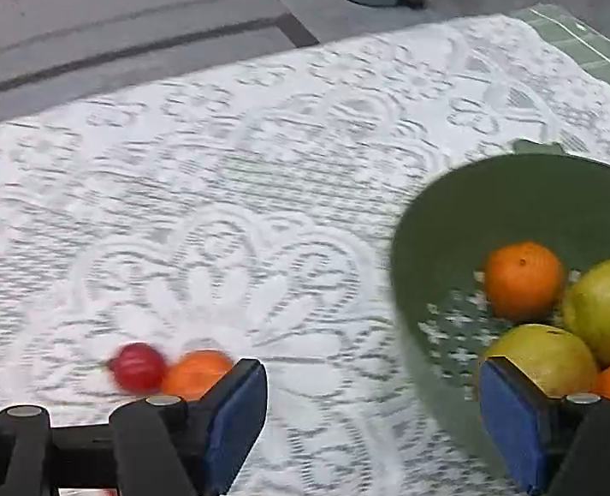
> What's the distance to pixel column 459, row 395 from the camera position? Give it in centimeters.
24.4
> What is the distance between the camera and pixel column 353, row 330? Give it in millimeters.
370
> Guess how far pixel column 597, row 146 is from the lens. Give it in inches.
19.5
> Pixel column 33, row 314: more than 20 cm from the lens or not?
yes
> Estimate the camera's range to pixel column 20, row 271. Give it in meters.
0.410
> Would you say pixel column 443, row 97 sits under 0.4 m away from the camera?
no
